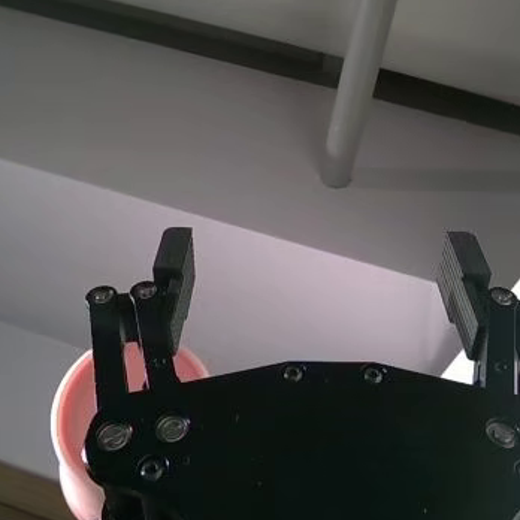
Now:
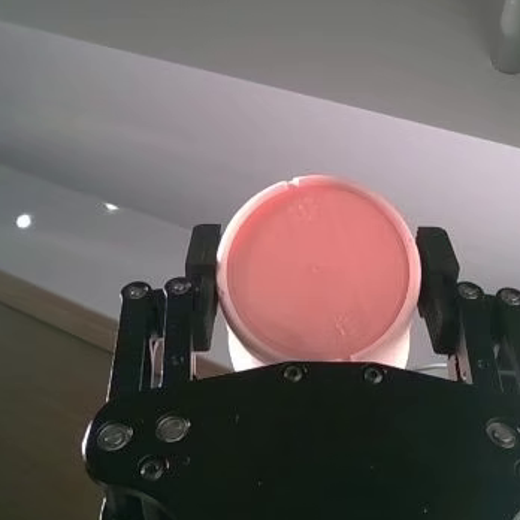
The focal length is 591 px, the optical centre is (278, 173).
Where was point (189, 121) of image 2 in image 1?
[28, 219]
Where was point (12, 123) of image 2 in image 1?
out of view
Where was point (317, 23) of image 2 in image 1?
[163, 130]
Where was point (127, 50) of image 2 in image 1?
out of view
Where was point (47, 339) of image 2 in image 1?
out of view
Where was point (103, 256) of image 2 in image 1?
out of view
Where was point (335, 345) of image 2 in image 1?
hidden
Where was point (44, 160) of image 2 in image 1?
out of view
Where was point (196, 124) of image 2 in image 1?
[36, 222]
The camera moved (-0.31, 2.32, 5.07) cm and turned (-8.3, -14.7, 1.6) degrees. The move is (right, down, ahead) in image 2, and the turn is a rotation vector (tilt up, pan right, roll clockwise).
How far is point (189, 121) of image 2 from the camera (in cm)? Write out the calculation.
Same point in image 1: (28, 219)
Lens distortion: small
With the camera's turn undone = (28, 219) rotated by (8.3, 14.7, -1.6) degrees = (193, 137)
Parallax in y = 137 - 121 = 16 px
Pixels from centre = 137 - 173 = -36 px
Depth = (focal length * move down - pixels from centre * move ahead) / parallax = (591 * 2.32 - (-36) * 5.07) / 16 = (1371.12 - (-182.52)) / 16 = 1553.64 / 16 = 97.1 cm
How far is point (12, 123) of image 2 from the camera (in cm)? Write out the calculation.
Same point in image 1: out of view, so can't triangulate
Depth ≈ 126.3 cm
